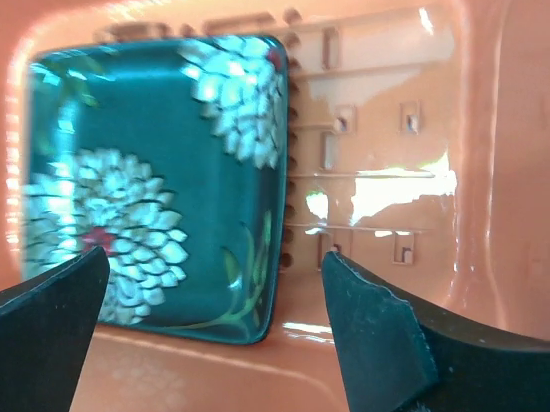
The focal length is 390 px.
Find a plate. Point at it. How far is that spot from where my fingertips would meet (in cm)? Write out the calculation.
Where the fingertips would meet: at (213, 260), depth: about 14.9 cm
Plate: at (157, 166), depth: about 27.0 cm
Ahead = object depth - fingertip depth = 27.0 - 14.9 = 12.1 cm
Right of the fingertips: about -4.4 cm
Down from the fingertips: about -5.1 cm
Distance = sqrt(ahead^2 + right^2 + down^2) = sqrt(12.1^2 + (-4.4)^2 + (-5.1)^2) = 13.8 cm
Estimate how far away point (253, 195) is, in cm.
24.9
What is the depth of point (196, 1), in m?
0.281
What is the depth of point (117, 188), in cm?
28.1
